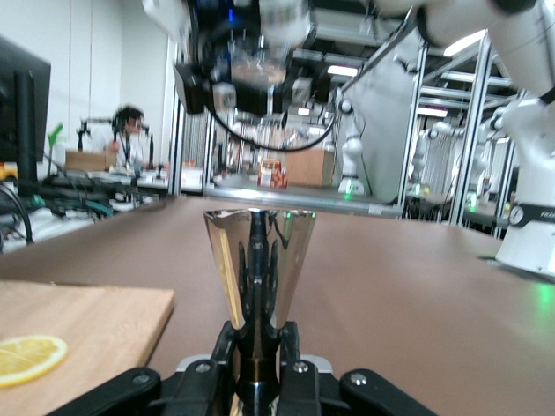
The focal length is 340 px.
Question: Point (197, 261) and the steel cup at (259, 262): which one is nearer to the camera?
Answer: The steel cup at (259, 262).

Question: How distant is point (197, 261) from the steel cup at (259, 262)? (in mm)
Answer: 488 mm.

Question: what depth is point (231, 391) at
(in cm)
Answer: 13.7 cm.

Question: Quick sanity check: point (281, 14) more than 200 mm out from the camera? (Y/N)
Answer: Y.

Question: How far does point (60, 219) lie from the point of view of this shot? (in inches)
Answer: 31.0 in.

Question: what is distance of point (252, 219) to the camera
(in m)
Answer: 0.109 m.

